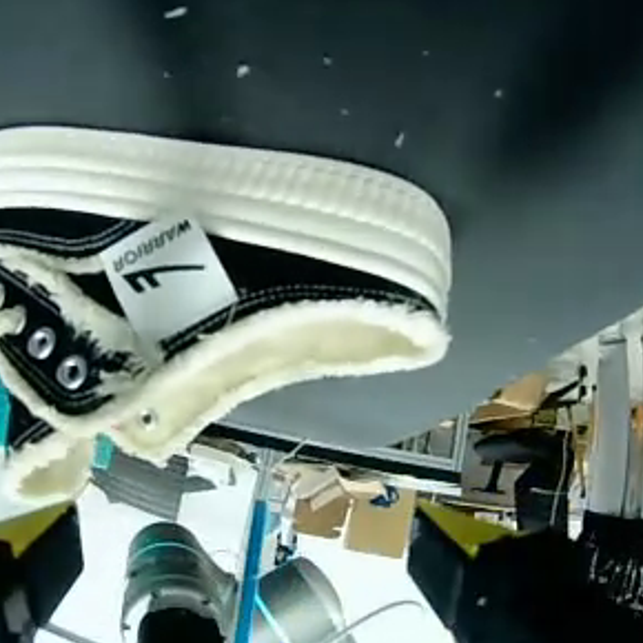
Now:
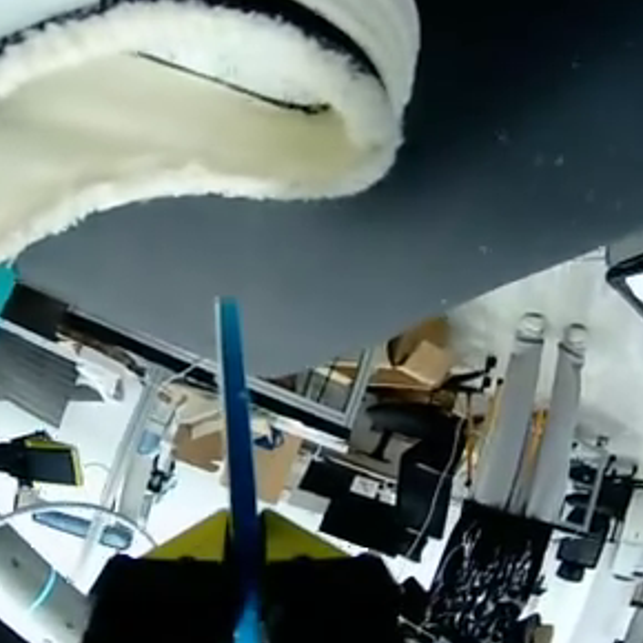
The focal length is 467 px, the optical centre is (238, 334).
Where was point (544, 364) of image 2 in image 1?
[631, 360]
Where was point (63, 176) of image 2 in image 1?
[213, 381]
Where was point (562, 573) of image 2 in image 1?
out of view
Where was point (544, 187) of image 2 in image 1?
[564, 295]
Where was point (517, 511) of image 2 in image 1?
[633, 512]
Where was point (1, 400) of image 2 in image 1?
[115, 503]
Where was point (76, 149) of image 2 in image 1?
[218, 359]
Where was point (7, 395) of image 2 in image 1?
[124, 499]
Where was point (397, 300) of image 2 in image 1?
[475, 380]
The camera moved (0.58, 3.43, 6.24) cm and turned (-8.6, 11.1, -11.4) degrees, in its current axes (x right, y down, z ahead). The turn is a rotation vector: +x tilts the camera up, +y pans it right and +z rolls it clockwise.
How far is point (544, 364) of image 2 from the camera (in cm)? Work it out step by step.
Match in image 1: (631, 360)
Lens distortion: too large to triangulate
Depth ≈ 161.3 cm
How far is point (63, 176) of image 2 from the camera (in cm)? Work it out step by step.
Match in image 1: (213, 381)
Lens distortion: too large to triangulate
Depth ≈ 13.4 cm
